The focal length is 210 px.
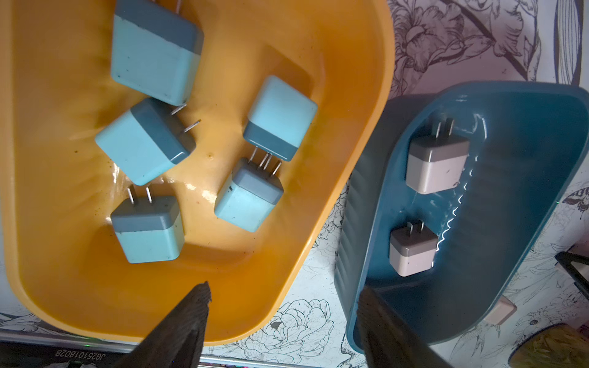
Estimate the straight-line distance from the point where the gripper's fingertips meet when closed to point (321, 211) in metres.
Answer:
0.055

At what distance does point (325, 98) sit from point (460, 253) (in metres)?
0.232

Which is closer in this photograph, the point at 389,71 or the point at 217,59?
the point at 389,71

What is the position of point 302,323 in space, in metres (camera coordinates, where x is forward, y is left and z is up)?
(0.282, -0.022, -0.184)

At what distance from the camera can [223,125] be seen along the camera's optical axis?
0.166 metres

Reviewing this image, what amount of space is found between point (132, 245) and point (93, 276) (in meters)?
0.034

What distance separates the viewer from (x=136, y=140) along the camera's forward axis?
13.3cm

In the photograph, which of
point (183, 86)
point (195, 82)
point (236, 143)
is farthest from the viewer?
point (236, 143)

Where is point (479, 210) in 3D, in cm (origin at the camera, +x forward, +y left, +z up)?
(21.9, -20.6, -3.0)

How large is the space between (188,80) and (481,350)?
644 mm

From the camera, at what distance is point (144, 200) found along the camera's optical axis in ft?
0.538

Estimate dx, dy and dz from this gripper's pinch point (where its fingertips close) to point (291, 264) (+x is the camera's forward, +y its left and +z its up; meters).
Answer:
(0.056, -0.004, -0.007)

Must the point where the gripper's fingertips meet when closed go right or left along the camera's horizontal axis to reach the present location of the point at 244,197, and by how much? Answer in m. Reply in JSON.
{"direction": "left", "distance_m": 0.033}

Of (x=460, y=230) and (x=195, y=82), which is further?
(x=460, y=230)

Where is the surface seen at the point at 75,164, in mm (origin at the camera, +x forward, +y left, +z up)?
(130, 133, 9)

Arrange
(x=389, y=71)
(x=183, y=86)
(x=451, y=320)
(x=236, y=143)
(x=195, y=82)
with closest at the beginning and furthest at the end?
(x=389, y=71)
(x=183, y=86)
(x=195, y=82)
(x=236, y=143)
(x=451, y=320)

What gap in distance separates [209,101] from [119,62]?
54 millimetres

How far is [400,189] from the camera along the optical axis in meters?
0.220

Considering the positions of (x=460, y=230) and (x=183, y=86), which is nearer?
(x=183, y=86)

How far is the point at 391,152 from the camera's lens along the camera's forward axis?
127 mm

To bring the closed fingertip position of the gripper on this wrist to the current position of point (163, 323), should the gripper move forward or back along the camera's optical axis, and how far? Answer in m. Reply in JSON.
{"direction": "back", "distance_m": 0.025}

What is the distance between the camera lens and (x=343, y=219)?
0.226 m

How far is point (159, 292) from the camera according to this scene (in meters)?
0.176

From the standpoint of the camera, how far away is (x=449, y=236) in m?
0.248

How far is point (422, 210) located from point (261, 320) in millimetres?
204

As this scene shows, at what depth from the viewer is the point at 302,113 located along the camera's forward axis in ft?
0.475

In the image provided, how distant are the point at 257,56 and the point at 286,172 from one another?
90mm
